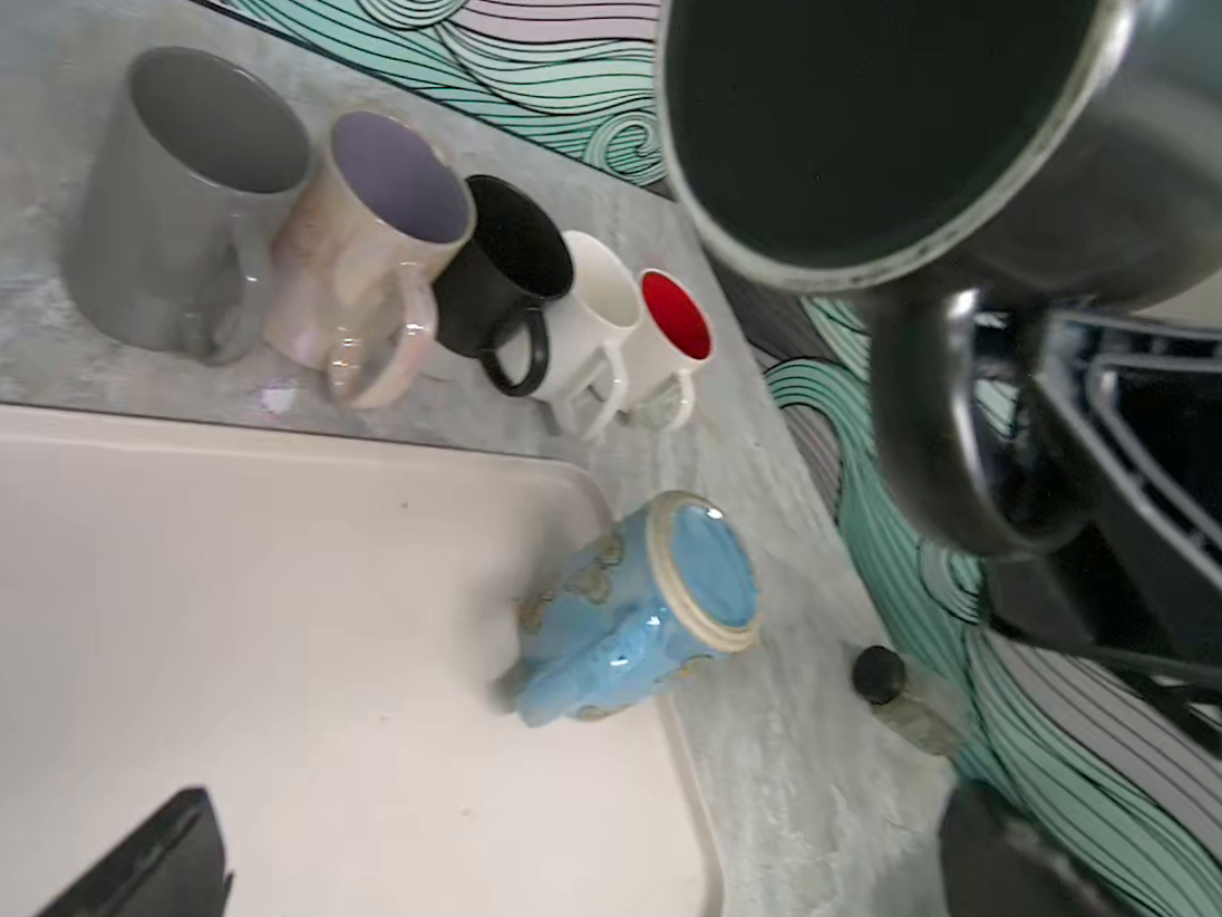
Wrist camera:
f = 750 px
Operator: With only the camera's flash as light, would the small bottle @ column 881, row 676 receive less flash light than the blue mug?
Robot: Yes
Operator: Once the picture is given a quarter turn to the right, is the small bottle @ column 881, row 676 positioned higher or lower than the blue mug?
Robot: Lower
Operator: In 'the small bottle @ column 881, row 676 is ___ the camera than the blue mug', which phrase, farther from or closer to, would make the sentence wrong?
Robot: Closer to
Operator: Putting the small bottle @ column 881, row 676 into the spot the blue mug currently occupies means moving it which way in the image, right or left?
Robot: Left
